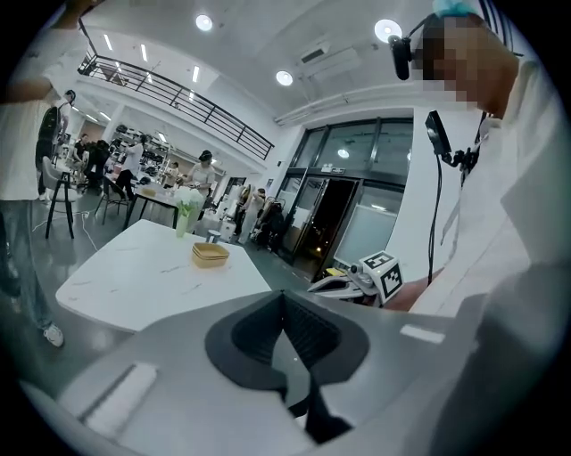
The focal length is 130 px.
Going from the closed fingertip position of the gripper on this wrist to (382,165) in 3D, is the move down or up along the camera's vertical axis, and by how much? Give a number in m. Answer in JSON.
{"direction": "up", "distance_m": 1.320}

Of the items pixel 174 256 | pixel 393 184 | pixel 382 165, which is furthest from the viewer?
pixel 382 165

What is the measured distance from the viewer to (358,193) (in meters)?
2.576

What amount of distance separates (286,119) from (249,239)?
430.6 cm

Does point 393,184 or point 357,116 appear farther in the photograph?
point 357,116

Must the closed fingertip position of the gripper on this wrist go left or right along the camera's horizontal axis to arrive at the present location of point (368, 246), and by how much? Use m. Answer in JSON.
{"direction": "right", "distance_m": 1.564}

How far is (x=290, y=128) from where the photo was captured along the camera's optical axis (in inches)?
171.34

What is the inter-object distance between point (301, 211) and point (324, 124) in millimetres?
2963

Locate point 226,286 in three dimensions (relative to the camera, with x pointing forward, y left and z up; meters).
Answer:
(0.466, 0.219, -0.236)

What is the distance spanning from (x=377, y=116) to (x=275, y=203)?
3.580 meters

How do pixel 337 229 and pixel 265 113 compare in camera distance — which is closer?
pixel 337 229

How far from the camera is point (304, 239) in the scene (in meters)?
3.253

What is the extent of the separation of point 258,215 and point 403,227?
10.521 feet

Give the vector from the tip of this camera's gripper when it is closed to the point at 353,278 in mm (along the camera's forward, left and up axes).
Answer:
(144, -140, -60)

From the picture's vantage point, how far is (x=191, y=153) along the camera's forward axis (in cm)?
393.4

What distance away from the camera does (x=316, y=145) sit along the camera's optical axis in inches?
148.62

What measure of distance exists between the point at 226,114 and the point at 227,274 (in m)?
4.906

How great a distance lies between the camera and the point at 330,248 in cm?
270.7

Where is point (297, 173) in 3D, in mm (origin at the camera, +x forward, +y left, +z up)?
(3894, -422, 1560)

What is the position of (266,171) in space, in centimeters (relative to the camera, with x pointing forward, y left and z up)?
(457.6, 61.0, 190.3)

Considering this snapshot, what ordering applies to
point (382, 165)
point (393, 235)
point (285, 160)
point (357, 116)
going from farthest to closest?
point (285, 160), point (357, 116), point (382, 165), point (393, 235)

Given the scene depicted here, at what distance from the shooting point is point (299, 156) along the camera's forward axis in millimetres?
4171

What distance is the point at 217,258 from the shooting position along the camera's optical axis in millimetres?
552

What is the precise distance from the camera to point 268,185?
421.5 cm

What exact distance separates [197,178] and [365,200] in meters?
3.198

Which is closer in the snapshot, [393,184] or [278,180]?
[393,184]

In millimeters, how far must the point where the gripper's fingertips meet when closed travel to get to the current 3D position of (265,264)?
2831
